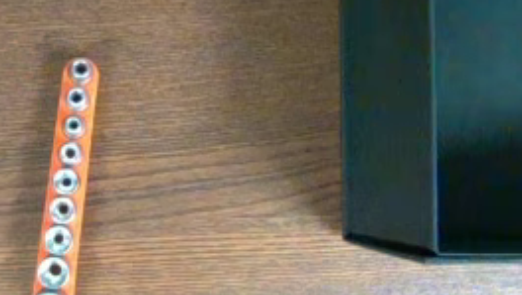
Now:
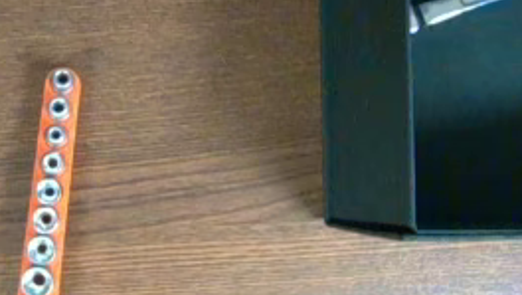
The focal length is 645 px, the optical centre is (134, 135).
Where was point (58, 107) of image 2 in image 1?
[76, 98]
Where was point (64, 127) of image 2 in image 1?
[81, 118]
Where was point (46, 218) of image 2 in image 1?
[63, 208]
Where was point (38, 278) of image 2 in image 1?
[55, 268]
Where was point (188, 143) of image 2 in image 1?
[206, 135]
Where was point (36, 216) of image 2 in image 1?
[53, 206]
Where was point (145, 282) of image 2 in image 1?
[161, 273]
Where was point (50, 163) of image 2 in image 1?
[67, 153]
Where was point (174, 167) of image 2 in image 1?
[192, 158]
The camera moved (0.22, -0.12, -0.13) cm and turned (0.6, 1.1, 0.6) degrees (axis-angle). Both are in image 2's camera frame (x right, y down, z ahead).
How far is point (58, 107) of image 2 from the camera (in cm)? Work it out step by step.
In image 1: (76, 98)
Lens distortion: small
Corrected for the turn = (76, 98) rotated by (-0.6, -1.1, -0.6) degrees = (63, 105)
Parallax in x = 63 - 58 = 5 px, too small to triangulate
Depth by eye ≈ 29.5 cm
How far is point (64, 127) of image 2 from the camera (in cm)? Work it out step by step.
In image 1: (81, 118)
Lens distortion: small
Corrected for the turn = (81, 118) rotated by (-0.6, -1.1, -0.6) degrees = (68, 125)
Parallax in x = 68 - 64 = 4 px, too small to triangulate
Depth by eye ≈ 29.1 cm
